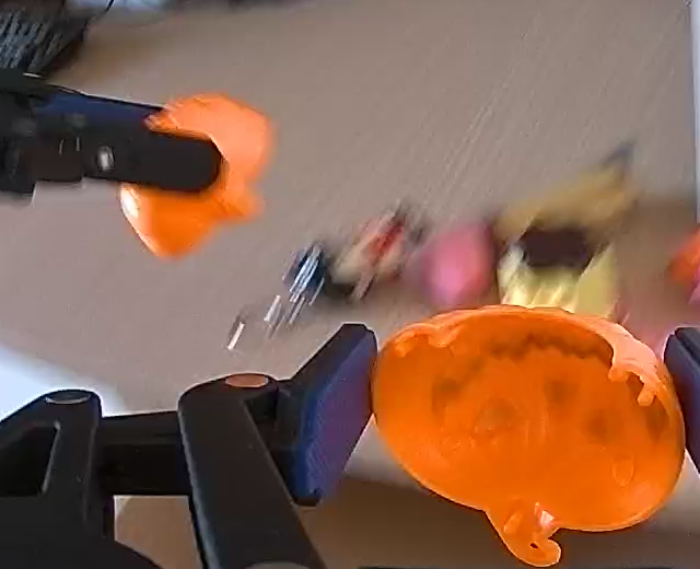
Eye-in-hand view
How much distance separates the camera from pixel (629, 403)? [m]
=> Pixel (629, 403) sits 0.109 m from the camera.
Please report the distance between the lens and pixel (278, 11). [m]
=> Pixel (278, 11) sits 0.809 m from the camera.
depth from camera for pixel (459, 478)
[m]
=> Seen from the camera, pixel (459, 478) lies at a depth of 0.122 m.
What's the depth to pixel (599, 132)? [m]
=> Pixel (599, 132) is at a depth of 0.486 m.
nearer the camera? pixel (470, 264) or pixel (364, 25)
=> From the camera's viewpoint, the closer of pixel (470, 264) and pixel (364, 25) is pixel (470, 264).
